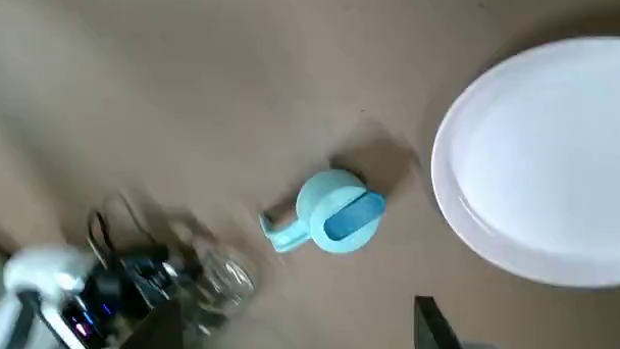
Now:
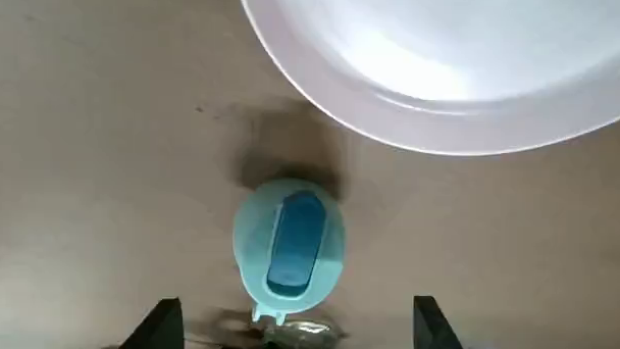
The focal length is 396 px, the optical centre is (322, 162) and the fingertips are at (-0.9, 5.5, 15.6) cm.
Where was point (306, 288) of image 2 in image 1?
[341, 239]
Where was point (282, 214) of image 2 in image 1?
[364, 195]
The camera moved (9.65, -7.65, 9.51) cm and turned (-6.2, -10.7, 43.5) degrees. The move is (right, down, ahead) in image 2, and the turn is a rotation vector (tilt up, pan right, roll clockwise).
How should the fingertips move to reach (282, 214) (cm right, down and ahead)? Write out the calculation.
In image 1: (364, 195)
Lens distortion: small
With the camera's turn undone = (364, 195) rotated by (6.2, 10.7, -43.5) degrees = (430, 89)
Shift in x = 430 - 282 = 148 px
Pixels from centre = 430 - 322 = 108 px
Depth = (focal length * move right - pixels from centre * move ahead) / shift = (396 * 9.65 - 108 * 9.51) / 148 = (3821.4 - 1027.08) / 148 = 2794.32 / 148 = 18.9 cm
Right of the camera = (x - centre x) * depth / focal length = (282 - 322) * 18.9 / 396 = -1.9 cm
Down from the camera = (y - centre y) * depth / focal length = (214 - 162) * 18.9 / 396 = 2.5 cm
From the fingertips = (right, down, depth) - fingertips = (-1.9, 2.5, 18.9) - (-0.9, 5.5, 15.6) = (-1.0, -3.0, 3.3) cm
Between the fingers? no
